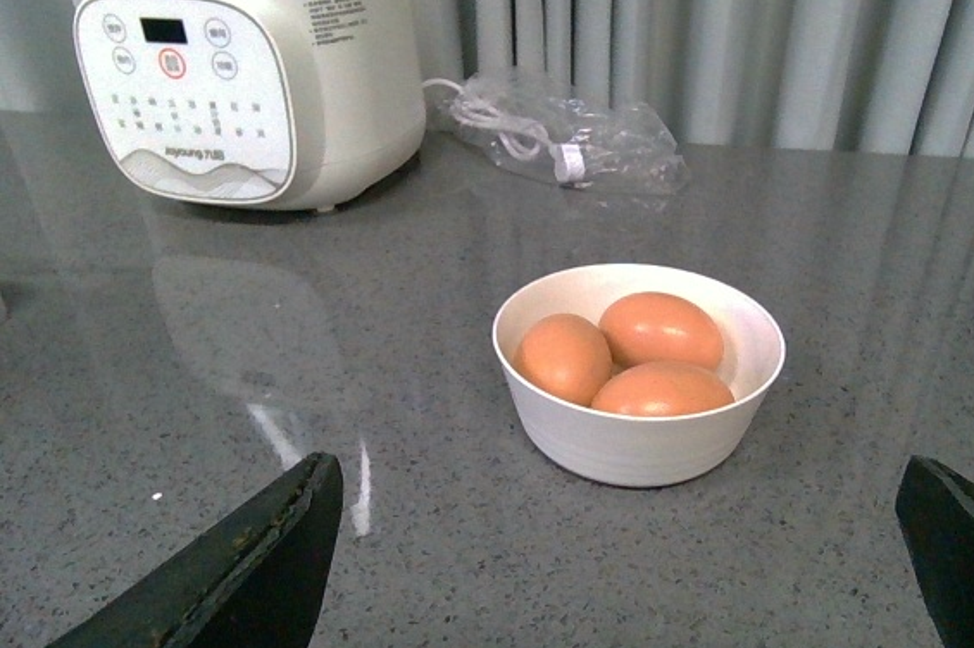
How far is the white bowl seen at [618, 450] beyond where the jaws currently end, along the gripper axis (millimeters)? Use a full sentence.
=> The along-axis distance from the fingertips to the white bowl seen at [618, 450] works out to 117 mm.
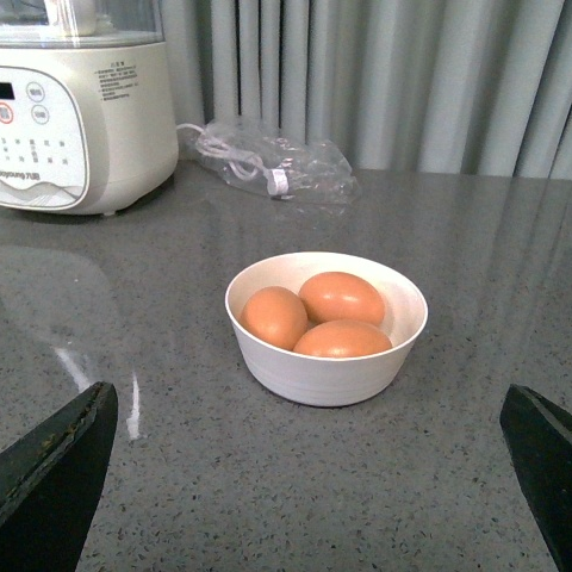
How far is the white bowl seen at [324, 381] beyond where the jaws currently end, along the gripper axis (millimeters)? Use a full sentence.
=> The along-axis distance from the fingertips to the white bowl seen at [324, 381] works out to 116 mm.
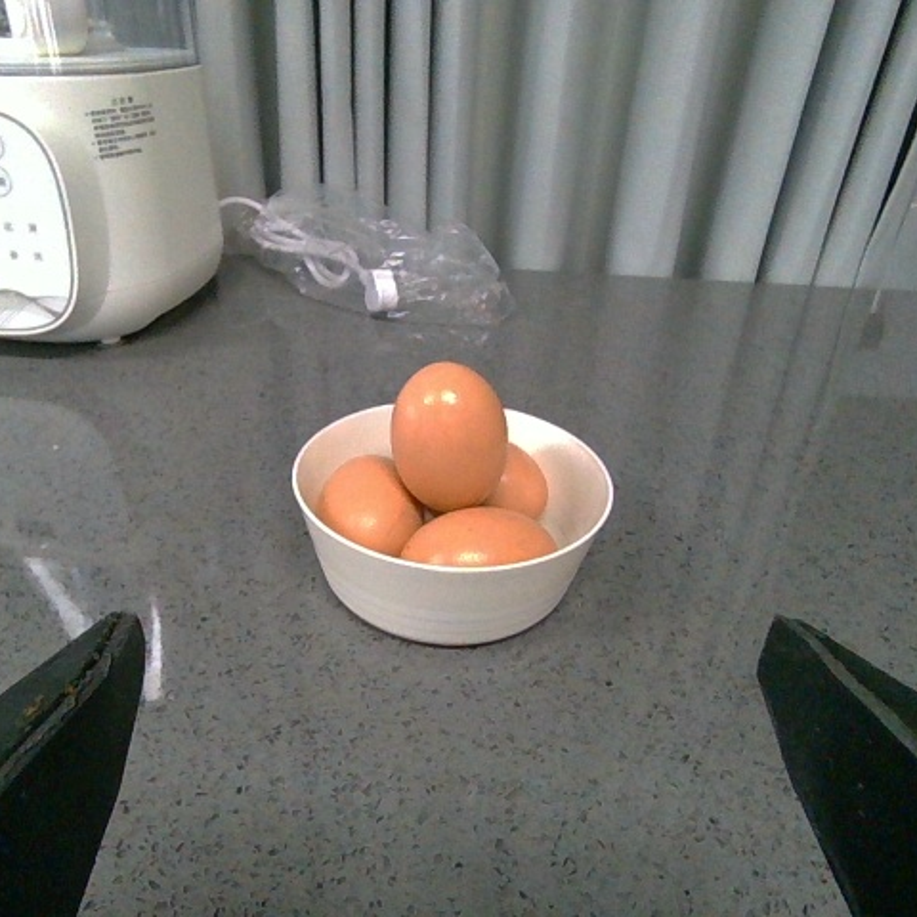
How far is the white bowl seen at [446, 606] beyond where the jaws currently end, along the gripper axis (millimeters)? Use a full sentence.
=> The along-axis distance from the fingertips to the white bowl seen at [446, 606] works out to 120 mm.
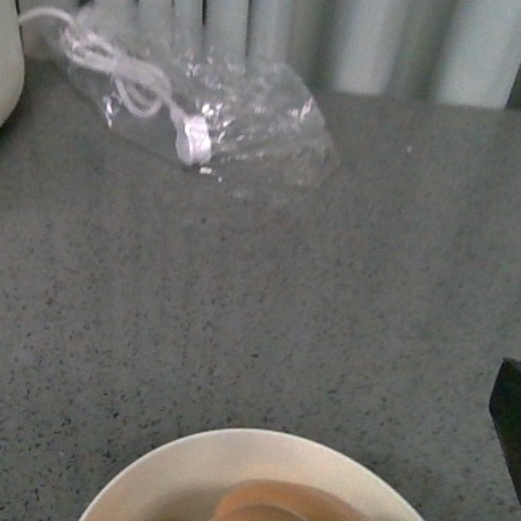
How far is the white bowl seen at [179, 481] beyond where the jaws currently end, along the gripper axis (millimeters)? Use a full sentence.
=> The along-axis distance from the fingertips to the white bowl seen at [179, 481] works out to 65 mm.
